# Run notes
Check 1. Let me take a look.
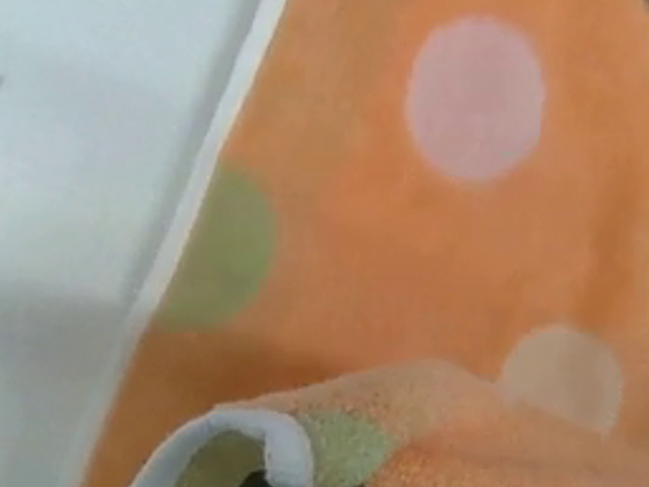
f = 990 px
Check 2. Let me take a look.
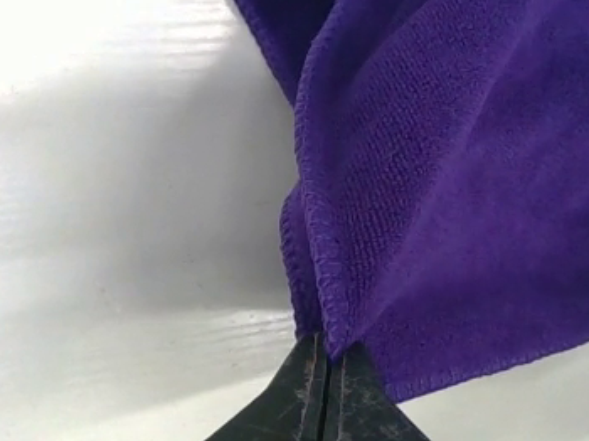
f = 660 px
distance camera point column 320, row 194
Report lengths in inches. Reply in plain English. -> Point column 320, row 194 sits about 6.2 inches away.
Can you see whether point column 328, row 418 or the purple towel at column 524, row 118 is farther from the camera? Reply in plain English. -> The purple towel at column 524, row 118 is deeper.
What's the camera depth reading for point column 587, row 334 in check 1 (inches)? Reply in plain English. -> About 11.8 inches.
